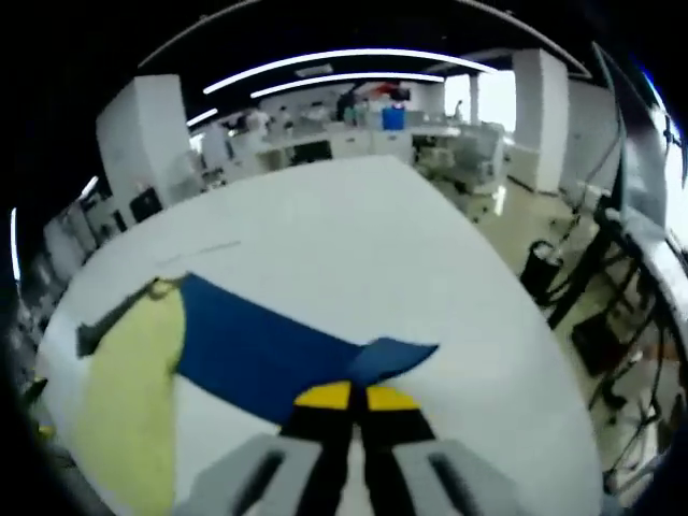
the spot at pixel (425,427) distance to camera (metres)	0.069
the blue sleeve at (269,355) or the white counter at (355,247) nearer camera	blue sleeve
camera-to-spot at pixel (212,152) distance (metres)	1.787
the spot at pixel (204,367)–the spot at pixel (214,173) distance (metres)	3.183
